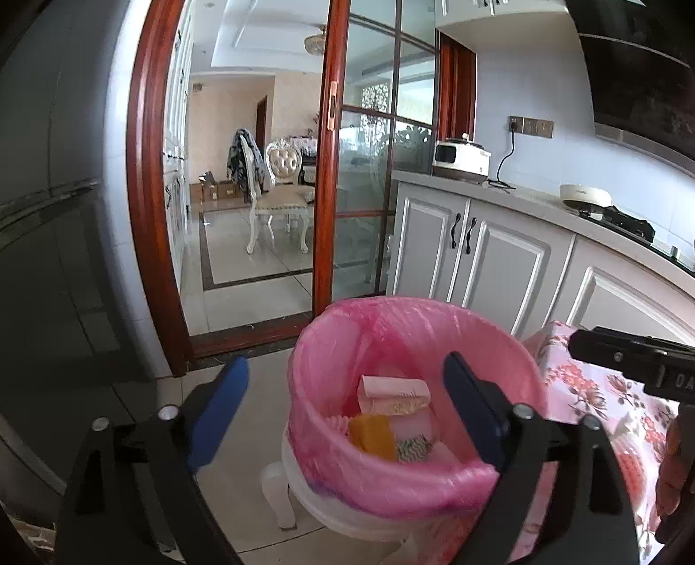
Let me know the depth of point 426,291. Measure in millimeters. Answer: 1092 mm
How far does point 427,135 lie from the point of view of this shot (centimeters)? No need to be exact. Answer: 131 cm
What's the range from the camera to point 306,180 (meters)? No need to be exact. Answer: 3.35 m
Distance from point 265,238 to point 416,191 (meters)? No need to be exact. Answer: 2.11 m
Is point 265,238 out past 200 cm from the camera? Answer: yes
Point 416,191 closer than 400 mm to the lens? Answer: no
